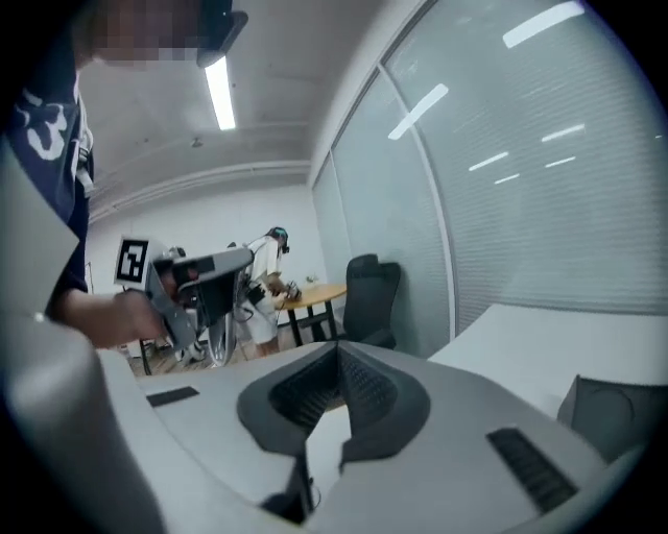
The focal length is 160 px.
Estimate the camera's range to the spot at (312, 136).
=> approx. 209.6 cm
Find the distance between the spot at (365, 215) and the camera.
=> approx. 135.6 cm
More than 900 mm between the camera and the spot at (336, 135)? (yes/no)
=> yes
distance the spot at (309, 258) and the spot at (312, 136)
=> approx. 205.3 cm
